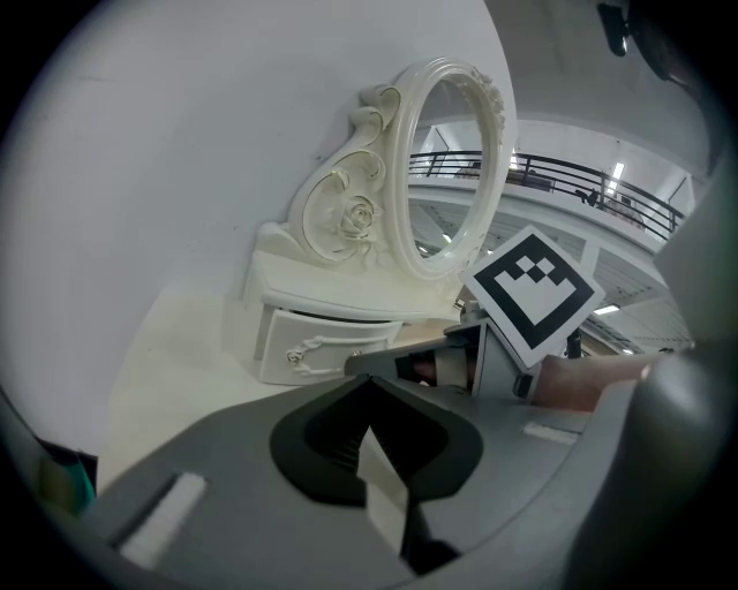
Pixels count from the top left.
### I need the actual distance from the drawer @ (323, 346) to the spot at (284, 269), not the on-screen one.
0.105m

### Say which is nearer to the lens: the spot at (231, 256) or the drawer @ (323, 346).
the drawer @ (323, 346)

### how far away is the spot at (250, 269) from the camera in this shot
0.220m

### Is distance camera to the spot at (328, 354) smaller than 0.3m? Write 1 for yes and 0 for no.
1

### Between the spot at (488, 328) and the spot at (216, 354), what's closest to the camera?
the spot at (488, 328)

